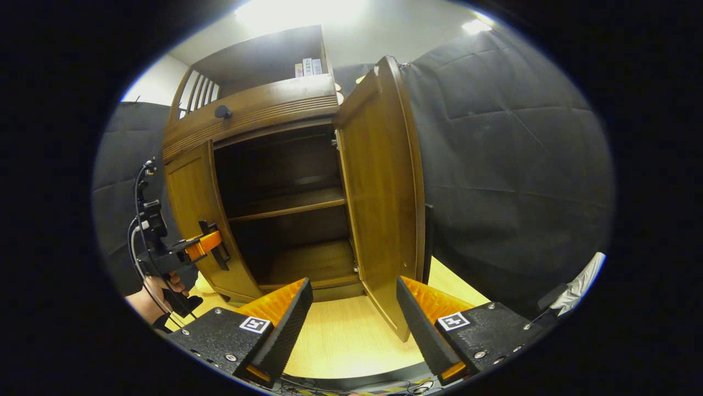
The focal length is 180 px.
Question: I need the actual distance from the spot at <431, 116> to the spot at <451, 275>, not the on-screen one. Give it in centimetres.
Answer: around 89.6 centimetres

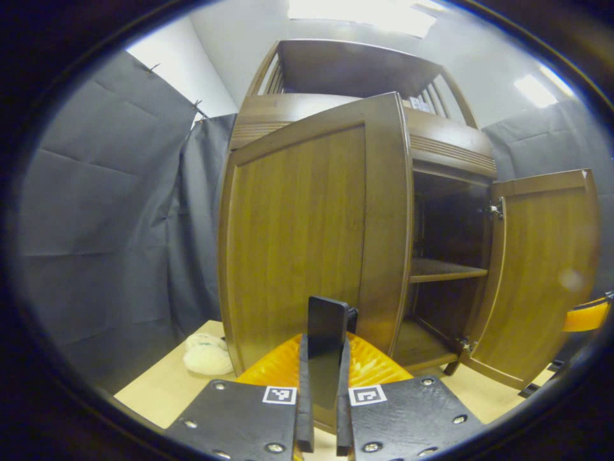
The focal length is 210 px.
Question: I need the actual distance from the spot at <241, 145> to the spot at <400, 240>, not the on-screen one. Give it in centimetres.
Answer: around 18.4 centimetres

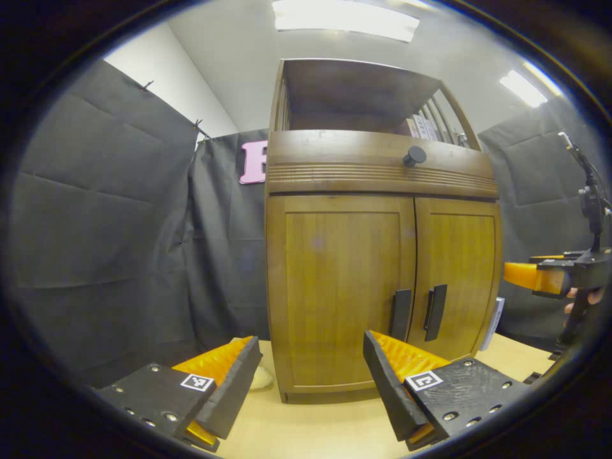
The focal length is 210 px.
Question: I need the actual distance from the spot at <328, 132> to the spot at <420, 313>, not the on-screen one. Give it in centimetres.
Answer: around 38.9 centimetres

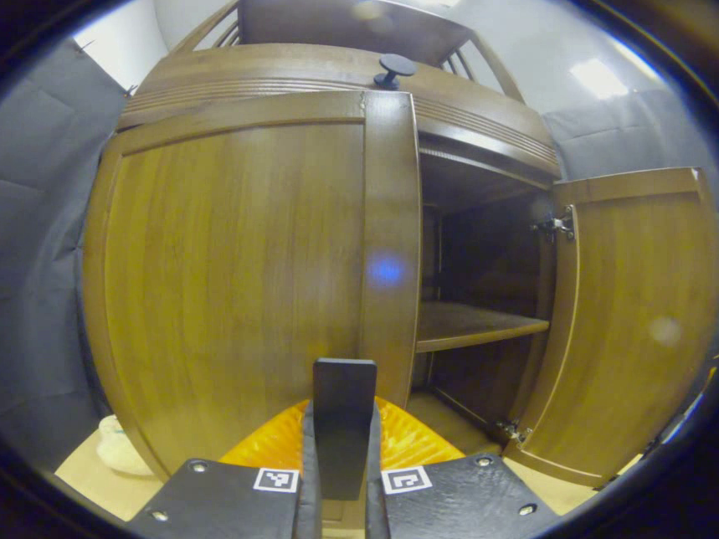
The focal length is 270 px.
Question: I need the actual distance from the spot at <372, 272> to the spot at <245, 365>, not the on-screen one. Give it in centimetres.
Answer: around 10.9 centimetres

